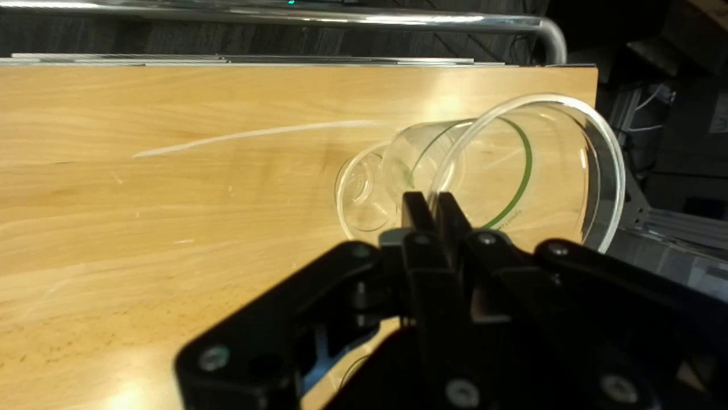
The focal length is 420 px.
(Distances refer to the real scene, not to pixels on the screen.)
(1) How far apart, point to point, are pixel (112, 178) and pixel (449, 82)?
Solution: 0.344 m
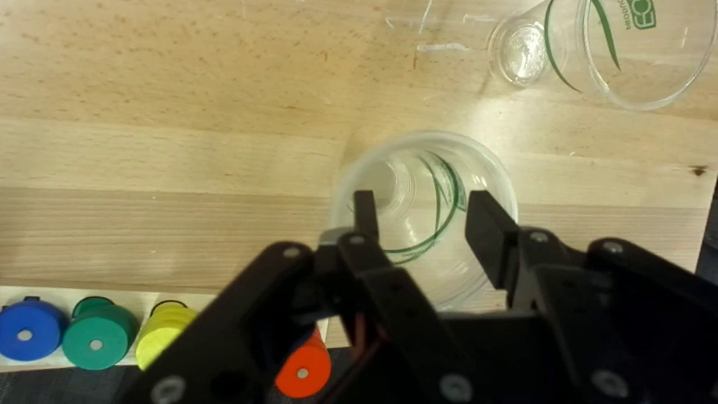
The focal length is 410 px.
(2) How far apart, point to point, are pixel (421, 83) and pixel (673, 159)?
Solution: 0.268 m
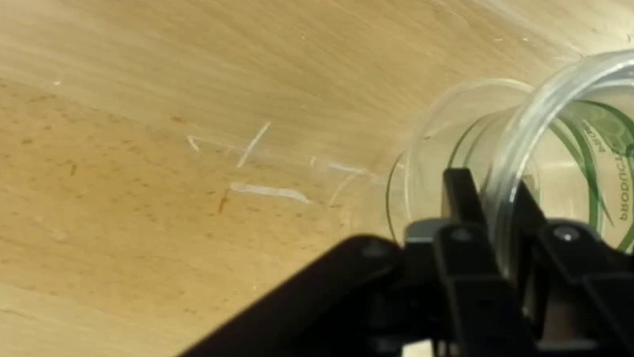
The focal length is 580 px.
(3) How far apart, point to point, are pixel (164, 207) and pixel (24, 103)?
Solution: 0.074 m
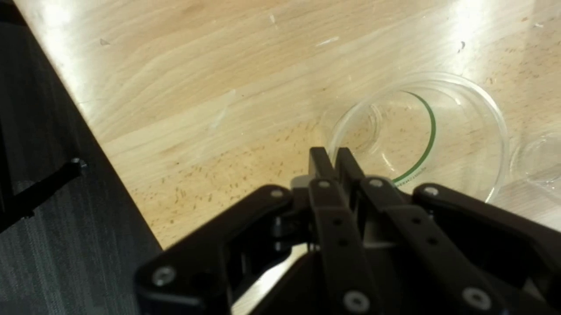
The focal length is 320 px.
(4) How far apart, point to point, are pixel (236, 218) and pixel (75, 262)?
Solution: 1.466 m
